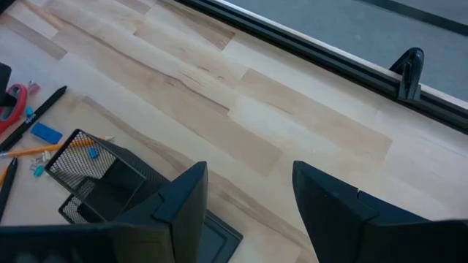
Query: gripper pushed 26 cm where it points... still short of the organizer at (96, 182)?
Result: no
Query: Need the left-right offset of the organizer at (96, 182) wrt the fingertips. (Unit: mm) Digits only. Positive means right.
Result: -199
